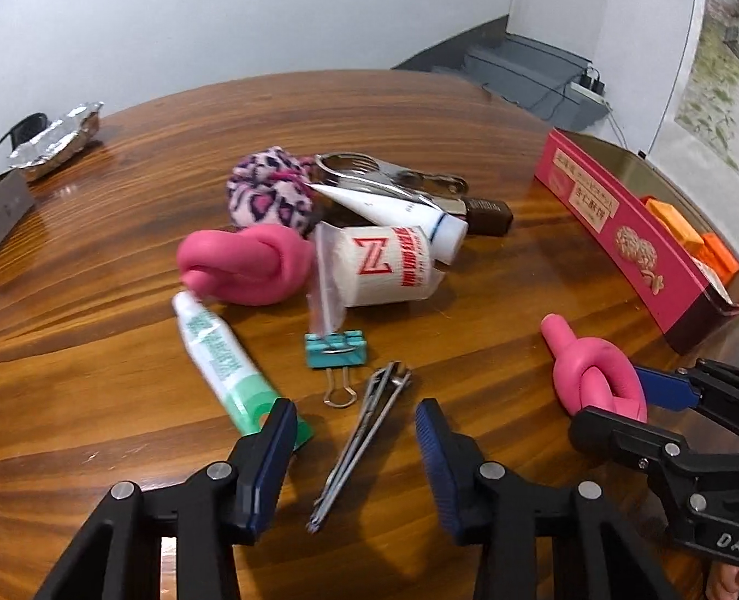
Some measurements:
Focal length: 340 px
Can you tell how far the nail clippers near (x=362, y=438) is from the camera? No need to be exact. 12 cm
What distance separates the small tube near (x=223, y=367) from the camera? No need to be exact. 13 cm
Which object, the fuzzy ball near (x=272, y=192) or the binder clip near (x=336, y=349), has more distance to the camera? the fuzzy ball
